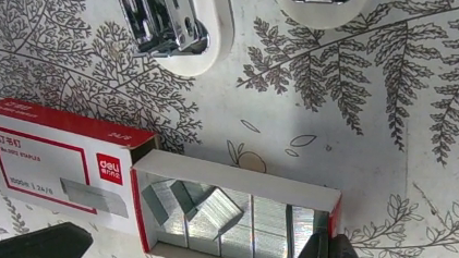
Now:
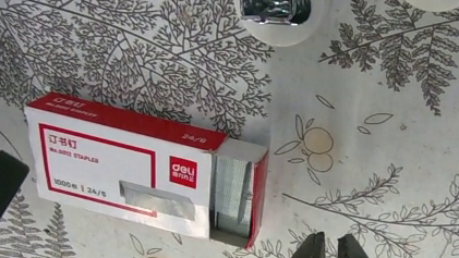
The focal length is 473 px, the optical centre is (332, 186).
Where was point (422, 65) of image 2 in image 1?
[335, 84]
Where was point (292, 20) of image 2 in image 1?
[187, 50]
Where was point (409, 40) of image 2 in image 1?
[317, 59]
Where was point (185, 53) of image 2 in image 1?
[121, 87]
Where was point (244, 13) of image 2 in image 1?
[142, 48]
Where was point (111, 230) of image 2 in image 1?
[96, 251]
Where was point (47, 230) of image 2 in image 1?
hidden
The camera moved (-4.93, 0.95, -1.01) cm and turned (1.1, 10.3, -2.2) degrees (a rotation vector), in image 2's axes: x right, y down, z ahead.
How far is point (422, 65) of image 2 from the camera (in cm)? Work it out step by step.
Same point in image 1: (335, 84)
Lens distortion: small
Corrected for the turn = (335, 84) rotated by (-1.1, -10.3, 2.2) degrees = (253, 91)
Shift in x = 253 - 422 = -169 px
Pixels from centre = 253 - 332 = -79 px
Depth = (focal length · move right - pixels from centre · move ahead) / shift = (473 · (-4.93) - (-79) · (-1.01)) / (-169) = (-2331.89 - 79.79) / (-169) = -2411.68 / (-169) = 14.3 cm
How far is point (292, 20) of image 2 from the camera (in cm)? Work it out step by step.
Same point in image 1: (187, 50)
Lens distortion: small
Corrected for the turn = (187, 50) rotated by (-1.1, -10.3, 2.2) degrees = (94, 42)
Shift in x = 94 - 292 = -198 px
Pixels from centre = 94 - 332 = -238 px
Depth = (focal length · move right - pixels from centre · move ahead) / shift = (473 · (-4.93) - (-238) · (-1.01)) / (-198) = (-2331.89 - 240.38) / (-198) = -2572.27 / (-198) = 13.0 cm
